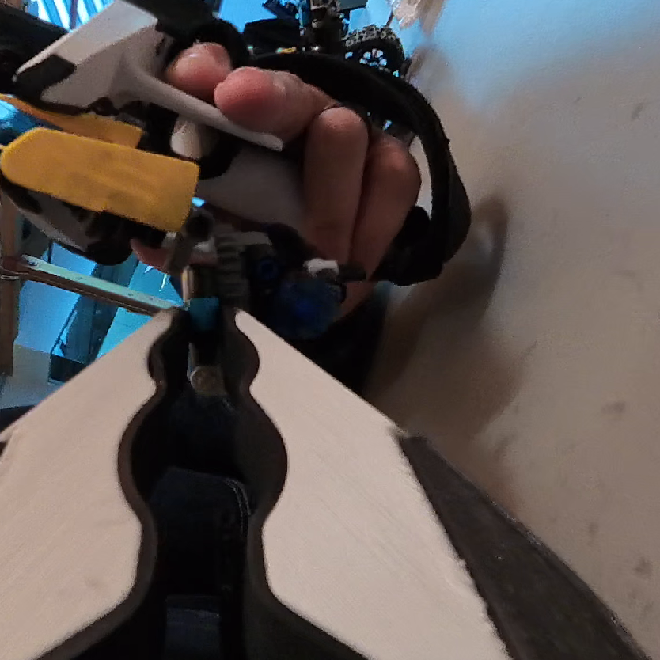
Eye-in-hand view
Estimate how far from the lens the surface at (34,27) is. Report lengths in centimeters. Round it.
25 cm
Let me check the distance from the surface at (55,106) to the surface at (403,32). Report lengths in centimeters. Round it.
53 cm
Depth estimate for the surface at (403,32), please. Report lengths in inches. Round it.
24 in
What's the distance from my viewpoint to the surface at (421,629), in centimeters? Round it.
7 cm
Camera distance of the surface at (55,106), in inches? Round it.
5 in
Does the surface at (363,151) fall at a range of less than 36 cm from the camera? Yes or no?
Yes
